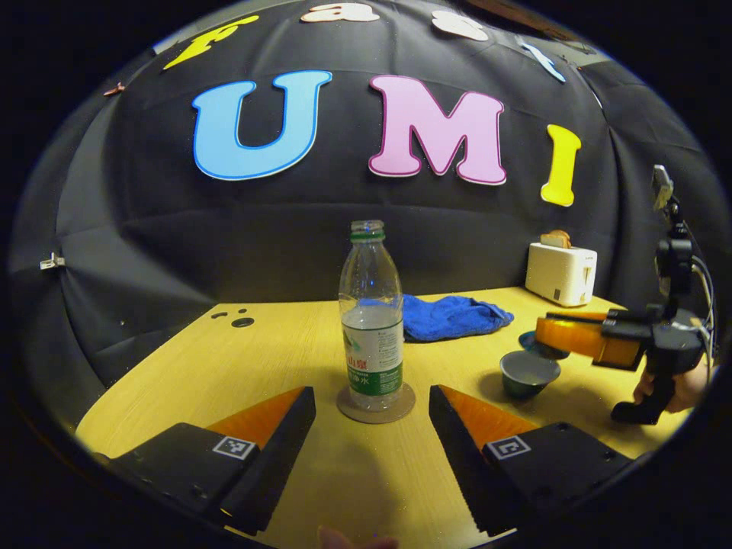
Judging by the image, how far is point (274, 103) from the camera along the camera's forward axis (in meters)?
0.374

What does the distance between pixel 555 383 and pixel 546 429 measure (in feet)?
0.896

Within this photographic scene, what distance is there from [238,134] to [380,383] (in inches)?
22.37

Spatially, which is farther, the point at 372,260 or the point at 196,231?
the point at 196,231

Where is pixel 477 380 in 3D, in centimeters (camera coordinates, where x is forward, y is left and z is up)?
(28.4, -15.2, -16.5)

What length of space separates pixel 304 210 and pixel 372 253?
35.0cm

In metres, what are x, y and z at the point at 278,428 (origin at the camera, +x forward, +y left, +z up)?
(0.091, 0.043, -0.084)

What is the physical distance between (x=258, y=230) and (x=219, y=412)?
1.395 ft

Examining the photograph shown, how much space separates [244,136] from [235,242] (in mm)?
275

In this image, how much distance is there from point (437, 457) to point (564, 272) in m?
0.593

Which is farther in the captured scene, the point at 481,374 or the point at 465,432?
the point at 481,374

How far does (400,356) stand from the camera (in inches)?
9.14

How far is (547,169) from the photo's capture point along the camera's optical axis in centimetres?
50.7

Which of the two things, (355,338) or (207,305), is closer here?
(355,338)

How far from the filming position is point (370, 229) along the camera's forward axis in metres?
0.208

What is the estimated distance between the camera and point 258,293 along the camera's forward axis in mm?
590

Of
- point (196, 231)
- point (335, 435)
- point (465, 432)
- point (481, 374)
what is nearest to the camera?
point (465, 432)

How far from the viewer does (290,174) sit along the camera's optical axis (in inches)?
18.04

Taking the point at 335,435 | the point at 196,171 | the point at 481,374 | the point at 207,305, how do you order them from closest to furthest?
the point at 335,435 → the point at 481,374 → the point at 196,171 → the point at 207,305

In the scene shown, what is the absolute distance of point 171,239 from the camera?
1.557 feet

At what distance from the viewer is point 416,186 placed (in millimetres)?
507

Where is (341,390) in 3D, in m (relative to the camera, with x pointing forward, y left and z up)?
(0.284, 0.032, -0.169)

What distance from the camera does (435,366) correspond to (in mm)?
333
